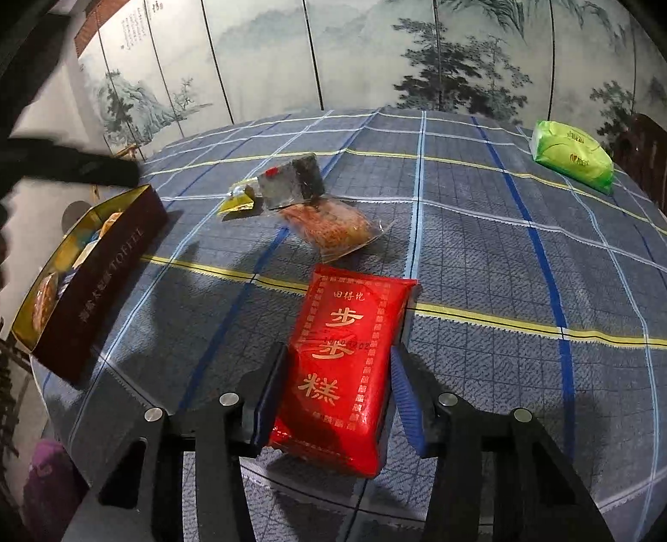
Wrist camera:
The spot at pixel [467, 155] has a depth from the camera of 0.288 metres.
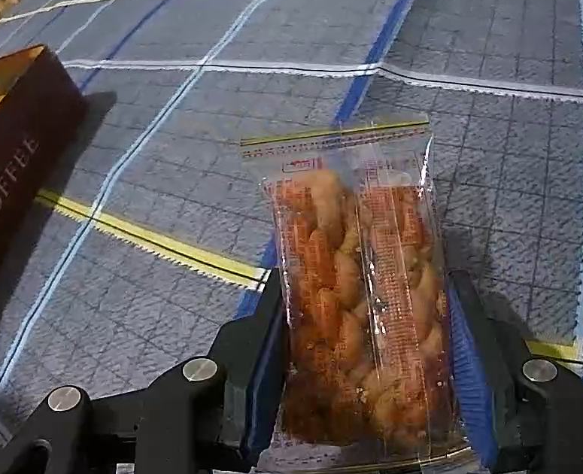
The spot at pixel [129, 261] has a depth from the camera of 0.187 metres.
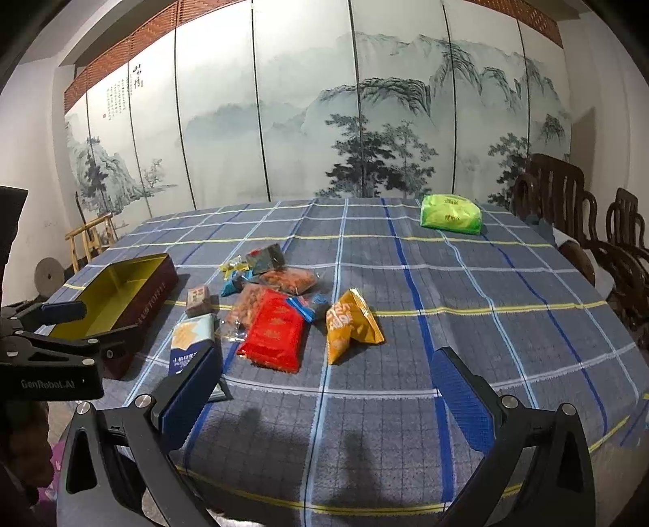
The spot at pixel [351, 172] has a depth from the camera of 1.156 metres.
